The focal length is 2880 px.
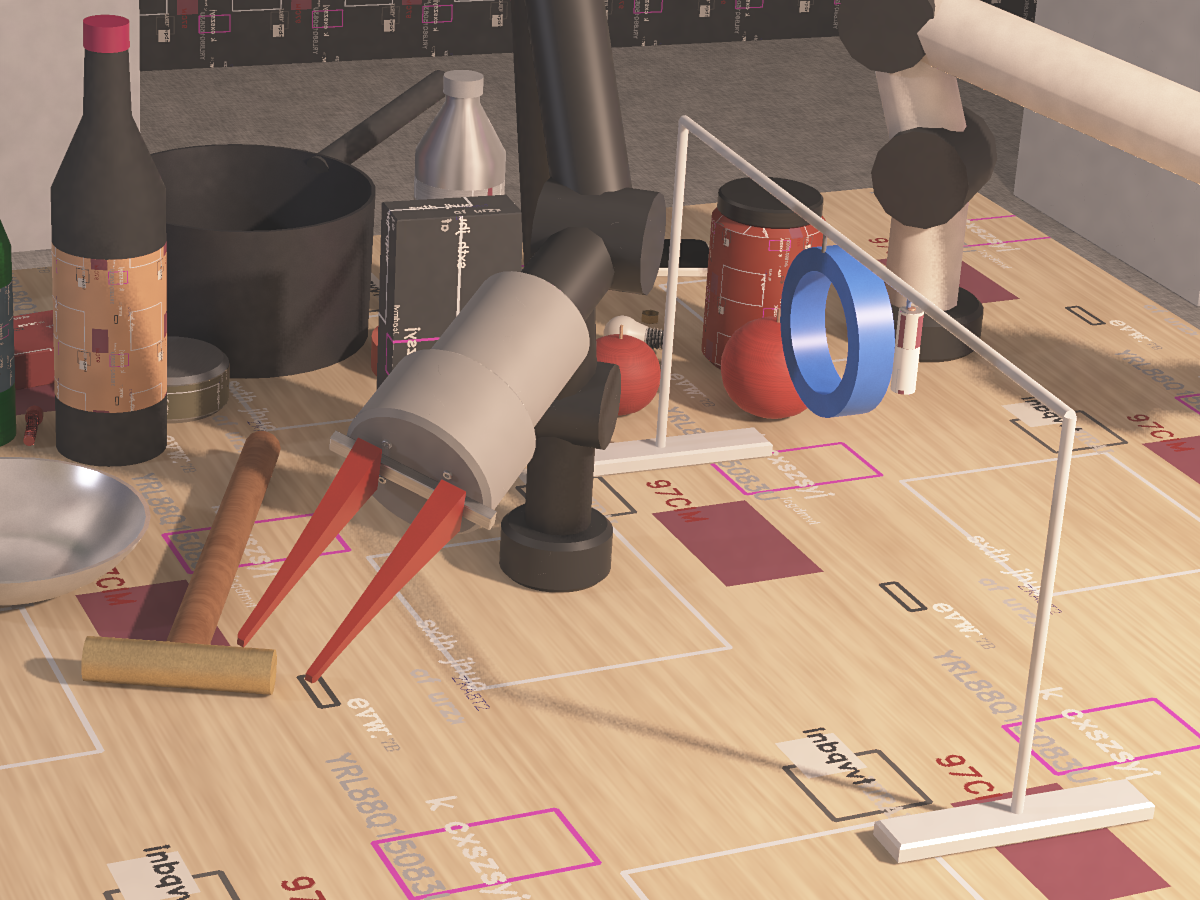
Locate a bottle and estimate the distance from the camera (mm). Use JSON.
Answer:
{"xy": [109, 271], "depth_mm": 1899}

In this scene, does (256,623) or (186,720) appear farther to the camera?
(186,720)

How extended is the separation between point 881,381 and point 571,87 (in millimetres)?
322

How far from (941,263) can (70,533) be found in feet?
2.383

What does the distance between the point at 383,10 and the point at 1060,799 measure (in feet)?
12.769

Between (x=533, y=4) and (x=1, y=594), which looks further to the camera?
(x=1, y=594)

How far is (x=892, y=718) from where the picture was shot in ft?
5.573

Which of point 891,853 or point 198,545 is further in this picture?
point 198,545

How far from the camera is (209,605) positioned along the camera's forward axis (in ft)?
5.675

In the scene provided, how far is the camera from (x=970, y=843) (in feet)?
5.129

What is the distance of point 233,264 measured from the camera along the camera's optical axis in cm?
206.9

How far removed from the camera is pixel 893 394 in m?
2.152

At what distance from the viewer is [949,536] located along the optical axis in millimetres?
1932

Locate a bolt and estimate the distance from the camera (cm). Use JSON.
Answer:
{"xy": [32, 424], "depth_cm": 198.9}

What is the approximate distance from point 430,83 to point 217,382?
0.408m

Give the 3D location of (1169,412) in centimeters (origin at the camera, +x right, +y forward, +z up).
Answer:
(42.6, 215.1, 2.8)

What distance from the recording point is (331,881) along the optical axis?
4.936ft

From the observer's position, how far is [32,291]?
7.358ft

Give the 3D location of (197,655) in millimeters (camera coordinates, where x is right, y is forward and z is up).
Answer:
(-234, 1669, -119)
